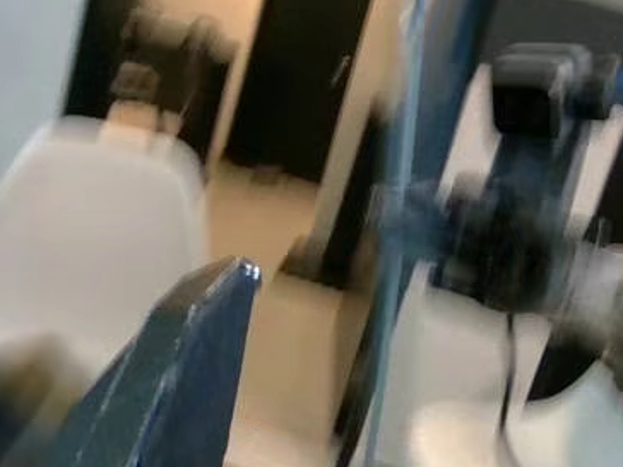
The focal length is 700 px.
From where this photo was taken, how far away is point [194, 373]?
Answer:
88 millimeters
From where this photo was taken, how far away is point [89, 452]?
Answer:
74 millimeters
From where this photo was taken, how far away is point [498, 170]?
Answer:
374 millimeters
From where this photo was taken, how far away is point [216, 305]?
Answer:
95 millimeters
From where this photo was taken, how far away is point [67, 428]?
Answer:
77 millimeters
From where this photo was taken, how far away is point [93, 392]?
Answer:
81 millimeters
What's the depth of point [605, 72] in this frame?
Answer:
368 millimeters
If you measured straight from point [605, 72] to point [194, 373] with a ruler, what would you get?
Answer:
347 millimeters
